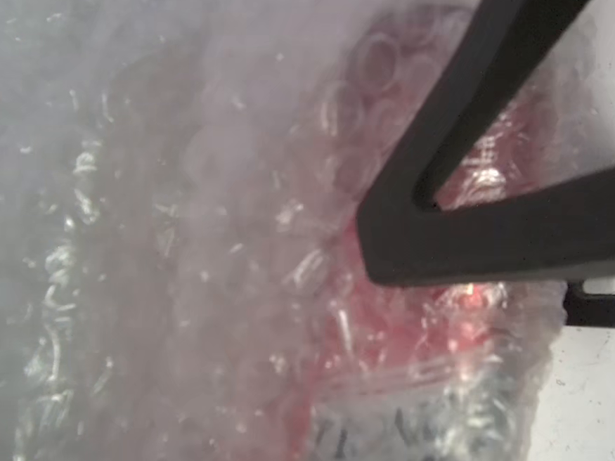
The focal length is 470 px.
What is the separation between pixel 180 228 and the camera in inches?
5.14

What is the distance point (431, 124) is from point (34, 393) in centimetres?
11.0

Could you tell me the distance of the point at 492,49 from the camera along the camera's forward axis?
0.068 meters

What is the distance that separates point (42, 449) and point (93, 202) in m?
0.056

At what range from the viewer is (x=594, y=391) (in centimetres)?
14.6

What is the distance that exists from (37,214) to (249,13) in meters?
0.071

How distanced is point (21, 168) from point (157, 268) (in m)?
0.037

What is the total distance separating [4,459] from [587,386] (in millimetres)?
166

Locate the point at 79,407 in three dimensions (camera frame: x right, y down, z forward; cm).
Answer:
(-5.3, 4.1, 12.6)

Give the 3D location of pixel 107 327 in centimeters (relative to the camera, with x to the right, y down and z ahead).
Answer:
(-4.7, 2.3, 12.7)

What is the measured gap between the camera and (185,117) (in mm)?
132

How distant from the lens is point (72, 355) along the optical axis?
126 millimetres

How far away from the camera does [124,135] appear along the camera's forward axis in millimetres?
130

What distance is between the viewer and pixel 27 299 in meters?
0.126

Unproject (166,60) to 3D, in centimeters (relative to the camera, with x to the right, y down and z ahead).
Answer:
(-3.4, -4.1, 13.2)

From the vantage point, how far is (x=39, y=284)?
126 mm

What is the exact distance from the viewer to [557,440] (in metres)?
0.143
